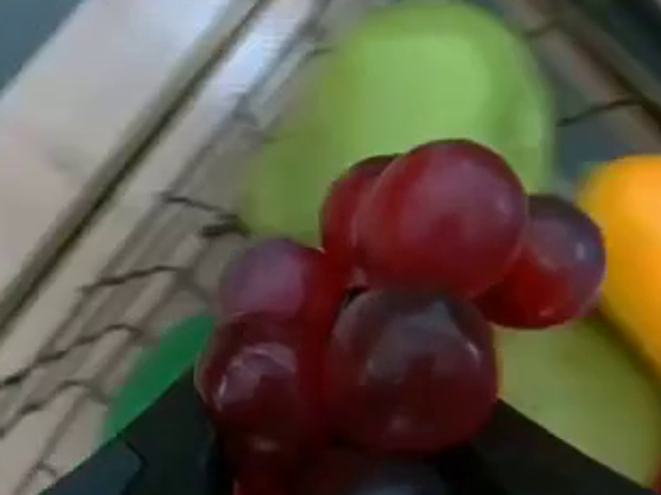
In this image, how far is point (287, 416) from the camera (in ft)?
0.256

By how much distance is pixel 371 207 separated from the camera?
0.086 metres

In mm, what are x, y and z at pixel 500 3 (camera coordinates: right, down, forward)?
(59, -86, 258)

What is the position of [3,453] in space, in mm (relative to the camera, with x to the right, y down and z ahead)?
(-120, 76, 239)

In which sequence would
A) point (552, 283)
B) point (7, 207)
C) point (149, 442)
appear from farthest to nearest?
point (7, 207) > point (552, 283) > point (149, 442)

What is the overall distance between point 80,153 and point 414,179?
0.600 feet

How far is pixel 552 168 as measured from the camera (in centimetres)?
26.8

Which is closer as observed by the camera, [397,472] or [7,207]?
[397,472]

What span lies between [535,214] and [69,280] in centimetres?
18.8

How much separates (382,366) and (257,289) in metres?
0.024

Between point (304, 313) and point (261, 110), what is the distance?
0.169m

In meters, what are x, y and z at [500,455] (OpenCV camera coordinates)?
(0.017, 0.021, 0.074)

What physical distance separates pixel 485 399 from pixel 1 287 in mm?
207

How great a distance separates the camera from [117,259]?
0.241 meters

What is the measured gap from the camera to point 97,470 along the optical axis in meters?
0.062

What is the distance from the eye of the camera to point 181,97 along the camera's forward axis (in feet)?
0.787

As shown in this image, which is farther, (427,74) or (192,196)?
(192,196)

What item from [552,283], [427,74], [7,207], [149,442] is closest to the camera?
[149,442]

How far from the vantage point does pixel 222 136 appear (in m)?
0.245

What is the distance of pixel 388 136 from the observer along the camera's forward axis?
6.14 inches

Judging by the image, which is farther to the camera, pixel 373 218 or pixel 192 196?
pixel 192 196

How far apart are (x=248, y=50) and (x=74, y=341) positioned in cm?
12.1

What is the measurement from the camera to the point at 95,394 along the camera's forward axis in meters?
0.244
